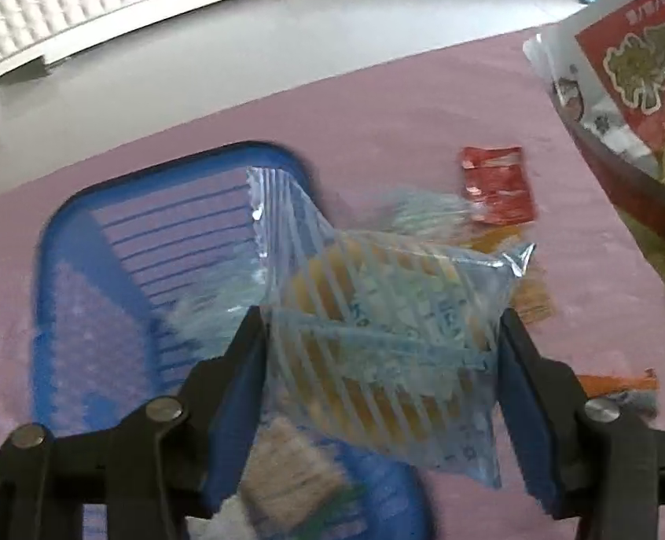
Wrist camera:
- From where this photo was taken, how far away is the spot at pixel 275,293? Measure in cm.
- I'd estimate 10.7 centimeters.
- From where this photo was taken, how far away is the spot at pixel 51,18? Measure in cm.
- I'd estimate 119.1 centimeters.
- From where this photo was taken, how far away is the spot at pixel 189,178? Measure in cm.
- I'd estimate 28.7 centimeters.
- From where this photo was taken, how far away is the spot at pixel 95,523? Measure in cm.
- I'd estimate 20.8 centimeters.
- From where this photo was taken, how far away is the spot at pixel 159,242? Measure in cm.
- I'd estimate 32.2 centimeters.
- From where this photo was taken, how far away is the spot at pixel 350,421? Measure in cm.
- I'd estimate 10.4 centimeters.
